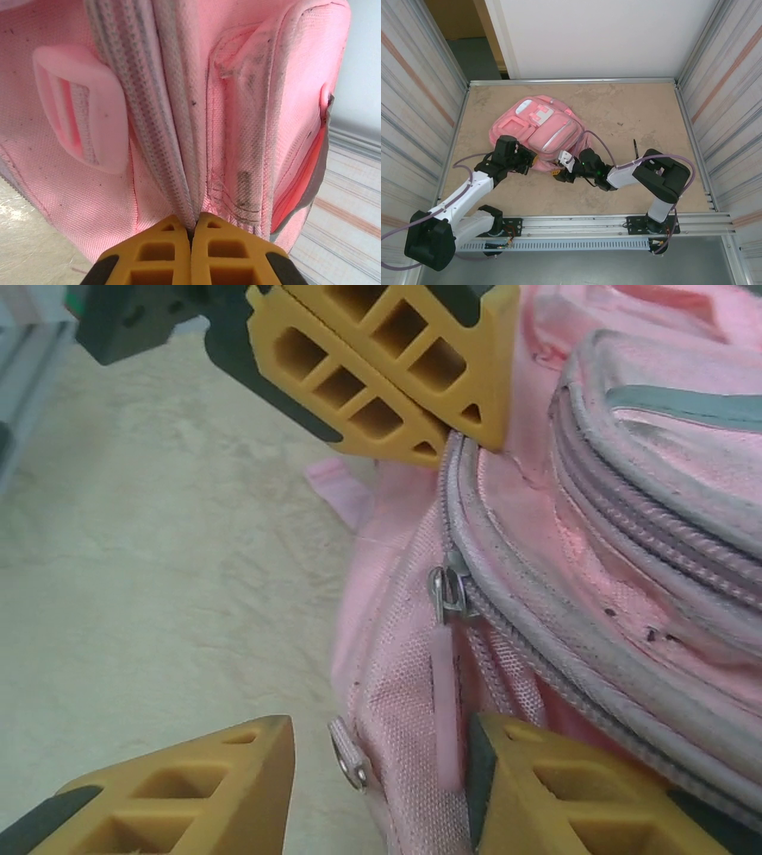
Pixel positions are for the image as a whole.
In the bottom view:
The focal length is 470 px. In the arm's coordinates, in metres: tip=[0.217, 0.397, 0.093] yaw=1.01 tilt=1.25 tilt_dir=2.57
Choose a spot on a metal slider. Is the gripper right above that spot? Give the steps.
Metal slider: pixel (450, 592)
Spot straight below the gripper: (381, 735)
Offset right in the picture ≈ 0.014 m
Offset up in the picture ≈ 0.022 m
Picture right, in the arm's axes = (cos(yaw), sin(yaw)) = (cos(1.01), sin(1.01)) = (0.532, 0.847)
Picture up, in the arm's axes = (-sin(yaw), cos(yaw)) = (-0.847, 0.532)
Move = offset right × picture right + offset up × picture up = 0.014 × (0.532, 0.847) + 0.022 × (-0.847, 0.532) = (-0.011, 0.024) m
Target = tip + move = (0.217, 0.397) + (-0.011, 0.024) = (0.206, 0.421) m
Distance to move = √((-0.011)² + 0.024²) = 0.026 m
Lined up (within 0.02 m)? 0.026 ≥ 0.02, so no
